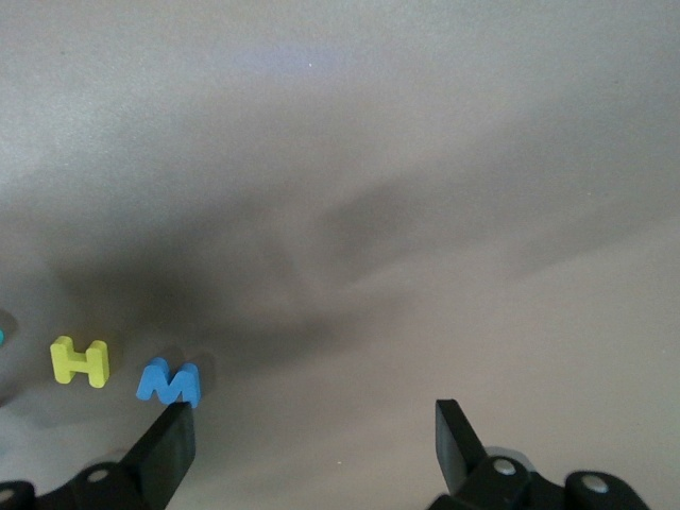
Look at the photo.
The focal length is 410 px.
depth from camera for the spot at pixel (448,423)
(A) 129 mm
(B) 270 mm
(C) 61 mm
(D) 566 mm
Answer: (A)
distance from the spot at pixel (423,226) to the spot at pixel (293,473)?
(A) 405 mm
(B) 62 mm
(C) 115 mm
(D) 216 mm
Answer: (D)
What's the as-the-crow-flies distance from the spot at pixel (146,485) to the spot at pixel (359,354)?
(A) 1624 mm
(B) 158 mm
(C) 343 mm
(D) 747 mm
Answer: (B)
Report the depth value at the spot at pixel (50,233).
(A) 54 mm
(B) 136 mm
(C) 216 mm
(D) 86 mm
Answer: (C)
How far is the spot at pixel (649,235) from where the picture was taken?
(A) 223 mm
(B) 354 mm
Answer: (A)
